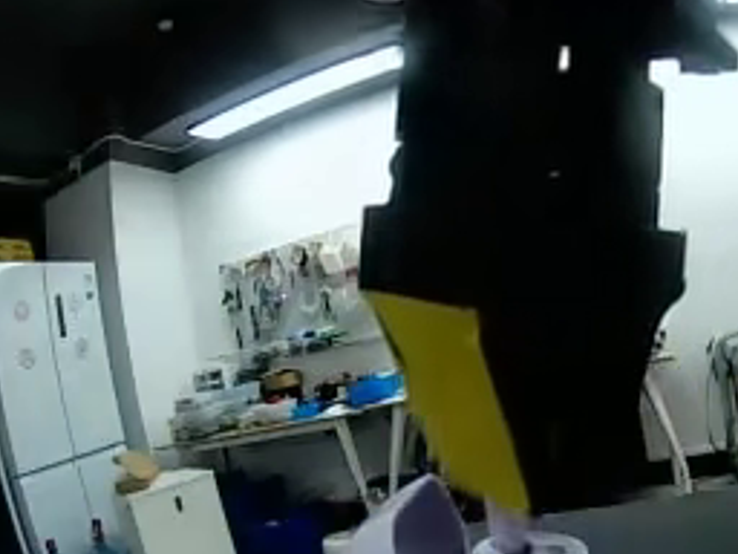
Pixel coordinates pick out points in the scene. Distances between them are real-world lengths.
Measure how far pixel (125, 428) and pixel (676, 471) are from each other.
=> about 3.10 m
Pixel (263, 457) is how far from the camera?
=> about 3.38 m
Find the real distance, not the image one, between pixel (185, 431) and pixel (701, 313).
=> about 2.82 m
